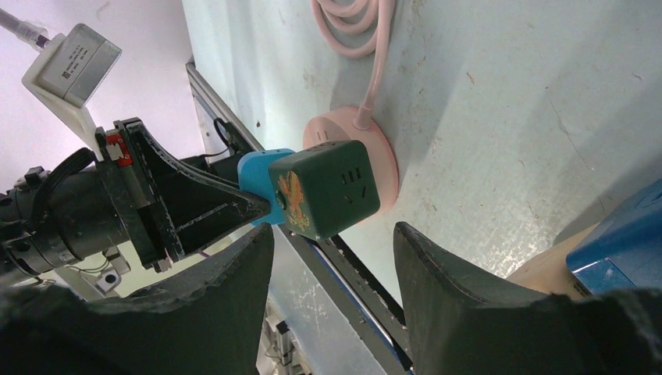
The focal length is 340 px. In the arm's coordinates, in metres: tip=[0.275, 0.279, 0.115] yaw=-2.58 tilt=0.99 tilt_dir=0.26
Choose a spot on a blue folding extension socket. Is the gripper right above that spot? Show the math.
Blue folding extension socket: at (614, 261)
Going straight down, the gripper lands at: (483, 155)
Error right in the picture ≈ 0.083 m
Error up in the picture ≈ 0.022 m (measured in the arm's xy plane; from this camera angle, the point appears below the landing spot)
Picture right, in the arm's axes = (cos(yaw), sin(yaw)) = (cos(-2.58), sin(-2.58)) = (-0.846, -0.533)
Picture up, in the arm's axes = (-sin(yaw), cos(yaw)) = (0.533, -0.846)
Move = error right × picture right + error up × picture up = 0.083 × (-0.846, -0.533) + 0.022 × (0.533, -0.846) = (-0.058, -0.063) m
New position = tip + move = (0.275, 0.279) + (-0.058, -0.063) = (0.217, 0.216) m
Length of the move = √((-0.058)² + (-0.063)²) = 0.086 m
Lined up (within 0.02 m)? 0.086 ≥ 0.02, so no
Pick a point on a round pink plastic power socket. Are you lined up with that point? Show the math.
Round pink plastic power socket: at (329, 126)
Going straight down, the gripper lands at: (483, 155)
Error right in the picture ≈ -0.114 m
Error up in the picture ≈ -0.018 m (measured in the arm's xy plane; from this camera angle, the point appears above the landing spot)
Picture right, in the arm's axes = (cos(yaw), sin(yaw)) = (cos(-2.58), sin(-2.58)) = (-0.846, -0.533)
Picture up, in the arm's axes = (-sin(yaw), cos(yaw)) = (0.533, -0.846)
Move = error right × picture right + error up × picture up = -0.114 × (-0.846, -0.533) + (-0.018) × (0.533, -0.846) = (0.087, 0.076) m
New position = tip + move = (0.275, 0.279) + (0.087, 0.076) = (0.362, 0.355) m
Length of the move = √(0.087² + 0.076²) = 0.116 m
Lined up (within 0.02 m)? 0.116 ≥ 0.02, so no
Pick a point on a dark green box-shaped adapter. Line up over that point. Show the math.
Dark green box-shaped adapter: at (322, 179)
Going straight down, the gripper lands at: (483, 155)
Error right in the picture ≈ -0.059 m
Error up in the picture ≈ -0.020 m
Picture right, in the arm's axes = (cos(yaw), sin(yaw)) = (cos(-2.58), sin(-2.58)) = (-0.846, -0.533)
Picture up, in the arm's axes = (-sin(yaw), cos(yaw)) = (0.533, -0.846)
Move = error right × picture right + error up × picture up = -0.059 × (-0.846, -0.533) + (-0.020) × (0.533, -0.846) = (0.039, 0.048) m
New position = tip + move = (0.275, 0.279) + (0.039, 0.048) = (0.314, 0.327) m
Length of the move = √(0.039² + 0.048²) = 0.062 m
Already lined up (within 0.02 m)? 0.062 ≥ 0.02, so no
